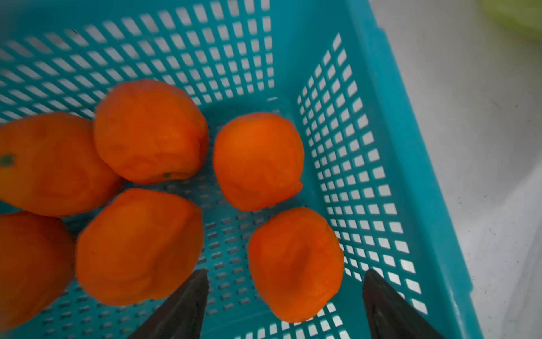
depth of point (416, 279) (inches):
4.2
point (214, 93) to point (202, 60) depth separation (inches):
1.2
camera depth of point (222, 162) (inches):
5.1
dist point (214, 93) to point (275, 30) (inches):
2.8
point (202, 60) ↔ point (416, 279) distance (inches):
7.5
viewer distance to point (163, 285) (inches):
4.9
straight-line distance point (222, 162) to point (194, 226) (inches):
2.1
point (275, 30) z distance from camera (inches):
5.2
